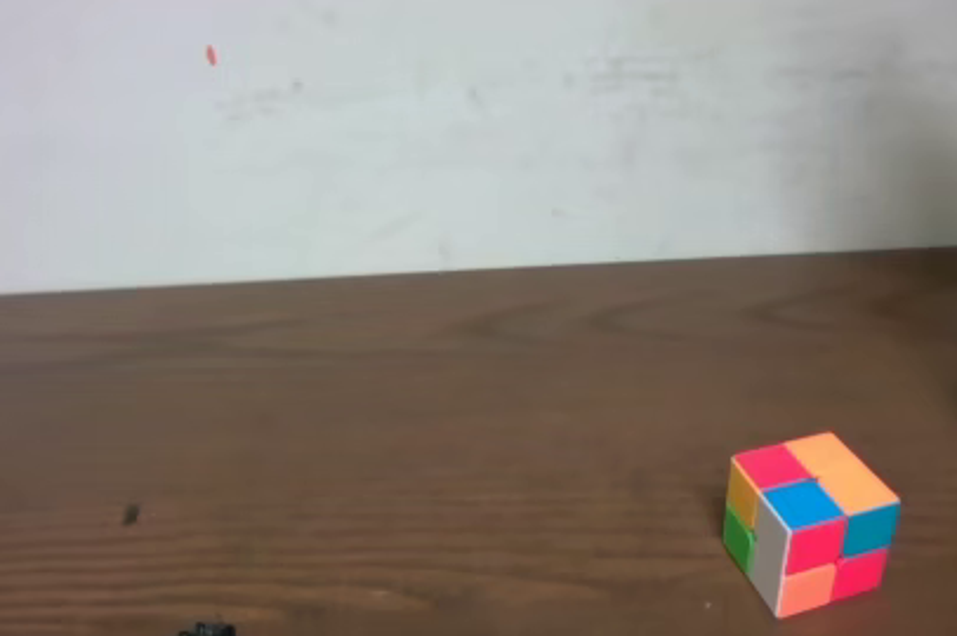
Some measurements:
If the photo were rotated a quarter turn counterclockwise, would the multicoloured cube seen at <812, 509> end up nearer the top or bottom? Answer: Top.
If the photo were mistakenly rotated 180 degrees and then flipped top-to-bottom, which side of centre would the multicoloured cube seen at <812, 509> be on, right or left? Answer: Left.
